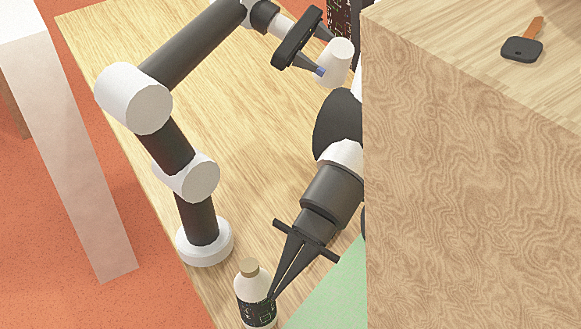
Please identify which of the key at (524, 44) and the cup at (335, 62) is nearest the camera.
key
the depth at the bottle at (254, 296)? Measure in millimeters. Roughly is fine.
1045
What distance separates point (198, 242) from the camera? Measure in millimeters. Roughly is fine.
1203
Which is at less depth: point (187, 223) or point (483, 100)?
point (483, 100)
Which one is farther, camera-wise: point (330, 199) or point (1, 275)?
point (1, 275)
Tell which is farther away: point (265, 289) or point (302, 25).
point (302, 25)
